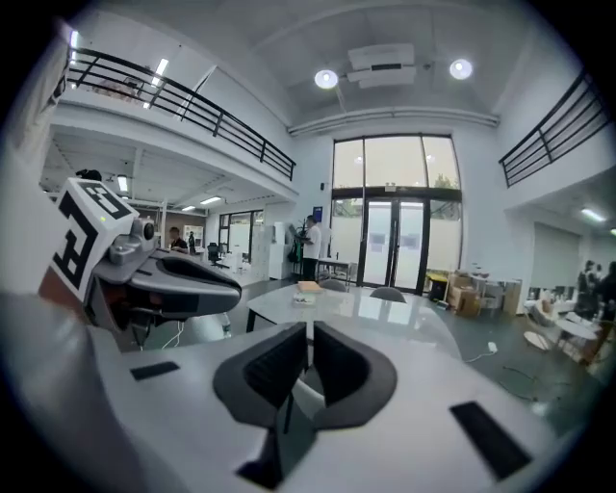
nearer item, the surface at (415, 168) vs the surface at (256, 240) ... The surface at (415, 168)
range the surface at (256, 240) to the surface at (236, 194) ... 1.67 m
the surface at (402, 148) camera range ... 3.21 m
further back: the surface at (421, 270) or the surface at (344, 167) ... The surface at (344, 167)
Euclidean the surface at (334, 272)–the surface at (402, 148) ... 3.98 m
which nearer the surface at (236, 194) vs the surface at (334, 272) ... The surface at (334, 272)
